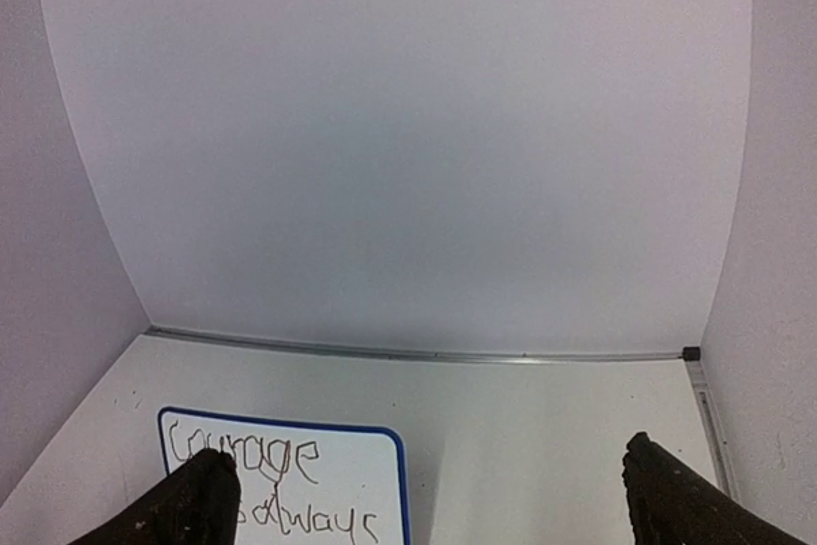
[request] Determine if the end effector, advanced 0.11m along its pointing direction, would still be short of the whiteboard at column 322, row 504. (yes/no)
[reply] yes
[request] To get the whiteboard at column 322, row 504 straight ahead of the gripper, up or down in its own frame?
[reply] down
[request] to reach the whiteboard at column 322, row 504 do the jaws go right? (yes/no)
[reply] no
